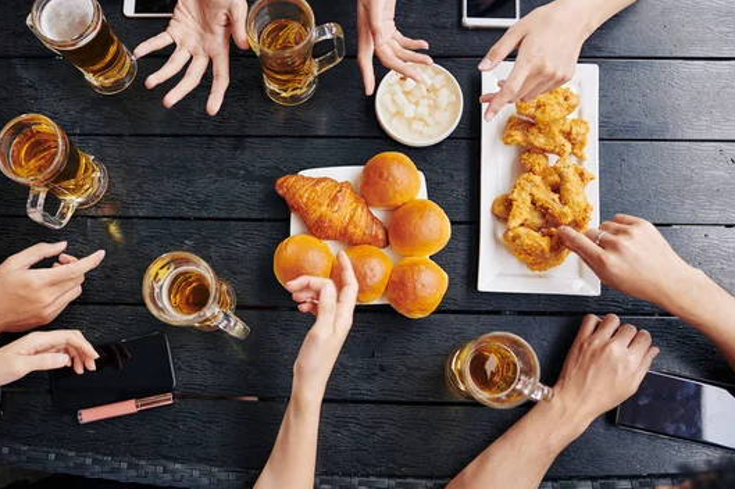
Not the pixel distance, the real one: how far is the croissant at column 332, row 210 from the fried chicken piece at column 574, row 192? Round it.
30cm
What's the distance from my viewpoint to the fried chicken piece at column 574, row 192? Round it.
85cm
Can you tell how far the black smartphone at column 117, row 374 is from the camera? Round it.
88cm
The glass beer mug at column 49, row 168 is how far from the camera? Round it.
80cm
